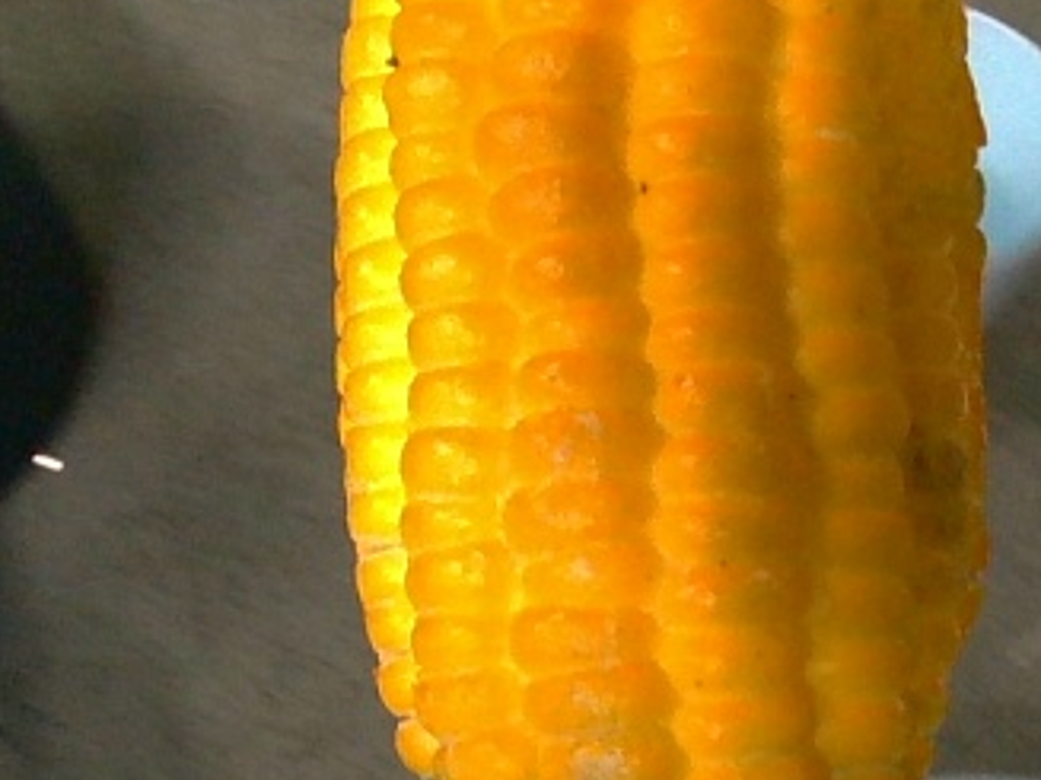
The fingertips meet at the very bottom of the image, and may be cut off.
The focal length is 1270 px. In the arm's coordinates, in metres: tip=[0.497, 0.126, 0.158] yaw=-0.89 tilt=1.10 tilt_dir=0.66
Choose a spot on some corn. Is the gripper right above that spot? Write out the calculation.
Corn: at (657, 428)
Spot straight below the gripper: (660, 760)
Error right in the picture ~ -0.004 m
Error up in the picture ~ 0.006 m
Picture right, in the arm's axes = (cos(yaw), sin(yaw)) = (cos(-0.89), sin(-0.89)) = (0.629, -0.777)
Picture up, in the arm's axes = (-sin(yaw), cos(yaw)) = (0.777, 0.629)
Move = error right * picture right + error up * picture up = -0.004 * (0.629, -0.777) + 0.006 * (0.777, 0.629) = (0.002, 0.007) m
Target = tip + move = (0.497, 0.126) + (0.002, 0.007) = (0.499, 0.133) m
Distance to move = sqrt(0.002**2 + 0.007**2) = 0.007 m
Lined up (within 0.02 m)? 0.007 < 0.02, so yes
